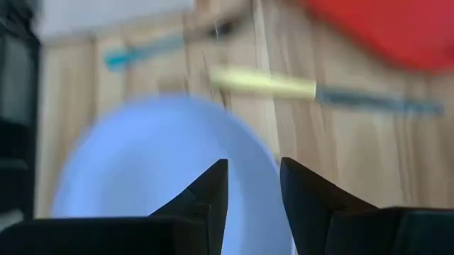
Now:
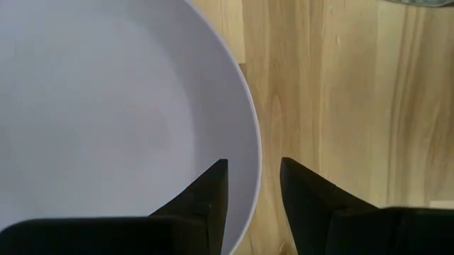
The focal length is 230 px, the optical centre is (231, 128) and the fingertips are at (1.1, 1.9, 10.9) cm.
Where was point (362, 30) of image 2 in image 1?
[363, 133]
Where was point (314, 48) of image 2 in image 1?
[330, 147]
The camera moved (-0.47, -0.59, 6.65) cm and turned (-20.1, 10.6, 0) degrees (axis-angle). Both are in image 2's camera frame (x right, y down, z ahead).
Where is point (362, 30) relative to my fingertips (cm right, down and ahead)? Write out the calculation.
In image 1: (363, 133)
Lens distortion: small
Corrected for the turn = (363, 133) rotated by (20.1, -10.6, 0) degrees = (316, 52)
Shift in x = 316 - 362 = -46 px
Pixels from centre = 316 - 231 = 85 px
Depth = (focal length * move right - pixels from centre * move ahead) / shift = (230 * (-0.47) - 85 * 6.65) / (-46) = (-108.1 - 565.25) / (-46) = -673.35 / (-46) = 14.6 cm
Right of the camera = (x - centre x) * depth / focal length = (362 - 231) * 14.6 / 230 = 8.3 cm
Down from the camera = (y - centre y) * depth / focal length = (30 - 128) * 14.6 / 230 = -6.2 cm
Offset = (right, down, depth) - fingertips = (8.3, -6.2, 14.6) - (1.1, 1.9, 10.9) = (7.2, -8.1, 3.7) cm
Is that point where the fingertips would close? no
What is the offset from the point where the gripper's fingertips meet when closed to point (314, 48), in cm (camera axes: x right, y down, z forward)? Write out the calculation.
In image 1: (330, 147)
Lens distortion: small
Corrected for the turn = (330, 147) rotated by (20.1, -10.6, 0) degrees = (285, 66)
Shift in x = 285 - 314 = -29 px
Pixels from centre = 285 - 231 = 54 px
Depth = (focal length * move right - pixels from centre * move ahead) / shift = (230 * (-0.47) - 54 * 6.65) / (-29) = (-108.1 - 359.1) / (-29) = -467.2 / (-29) = 16.1 cm
Right of the camera = (x - centre x) * depth / focal length = (314 - 231) * 16.1 / 230 = 5.8 cm
Down from the camera = (y - centre y) * depth / focal length = (48 - 128) * 16.1 / 230 = -5.6 cm
Offset = (right, down, depth) - fingertips = (5.8, -5.6, 16.1) - (1.1, 1.9, 10.9) = (4.7, -7.5, 5.2) cm
Is that point where the fingertips would close? no
